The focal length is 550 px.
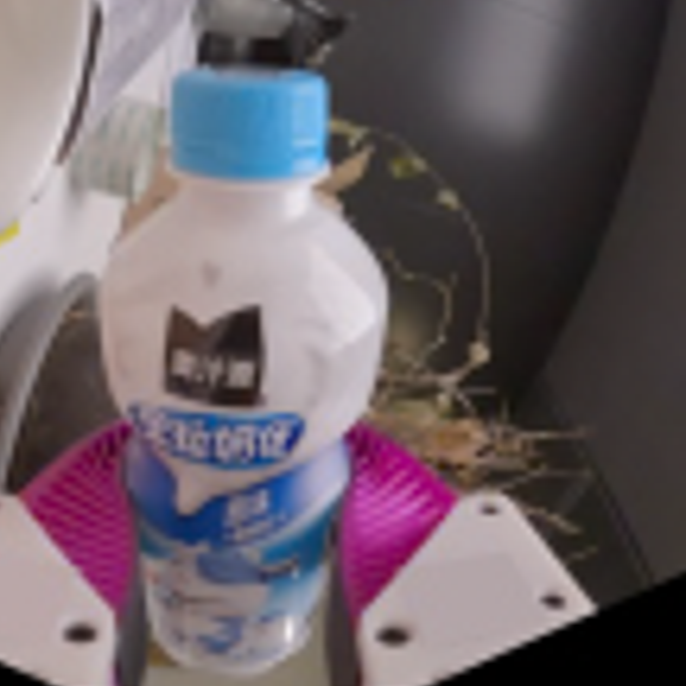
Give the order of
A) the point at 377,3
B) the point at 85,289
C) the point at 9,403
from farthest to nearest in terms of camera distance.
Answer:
the point at 377,3, the point at 85,289, the point at 9,403

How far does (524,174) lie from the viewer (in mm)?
2457

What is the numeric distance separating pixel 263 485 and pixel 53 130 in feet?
0.380

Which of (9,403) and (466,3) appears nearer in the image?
(9,403)

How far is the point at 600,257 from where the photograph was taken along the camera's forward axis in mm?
2671

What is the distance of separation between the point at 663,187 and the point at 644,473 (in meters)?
1.272

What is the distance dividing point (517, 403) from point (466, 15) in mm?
2128

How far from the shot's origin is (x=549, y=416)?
2863mm

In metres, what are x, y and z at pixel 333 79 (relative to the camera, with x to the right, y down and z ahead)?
(-0.016, -1.092, 2.144)

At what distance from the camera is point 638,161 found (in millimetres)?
2412

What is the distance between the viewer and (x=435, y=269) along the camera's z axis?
2685mm

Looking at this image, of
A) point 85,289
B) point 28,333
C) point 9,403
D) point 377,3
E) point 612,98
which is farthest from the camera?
point 612,98

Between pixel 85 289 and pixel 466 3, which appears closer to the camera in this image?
pixel 85 289

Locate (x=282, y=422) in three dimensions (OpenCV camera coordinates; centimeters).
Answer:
(-1.0, 1.3, 9.2)

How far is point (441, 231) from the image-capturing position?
257.9 cm

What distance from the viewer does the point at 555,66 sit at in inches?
86.48

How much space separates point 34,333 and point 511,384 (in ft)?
9.968

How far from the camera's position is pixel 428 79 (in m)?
2.184

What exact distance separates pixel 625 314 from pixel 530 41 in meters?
1.330

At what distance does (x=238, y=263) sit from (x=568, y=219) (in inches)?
111.50

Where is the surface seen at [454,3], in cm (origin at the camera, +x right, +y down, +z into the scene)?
(53.3, -139.2, 201.3)

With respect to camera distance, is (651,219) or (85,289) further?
(651,219)

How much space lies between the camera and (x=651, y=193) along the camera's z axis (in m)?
2.310
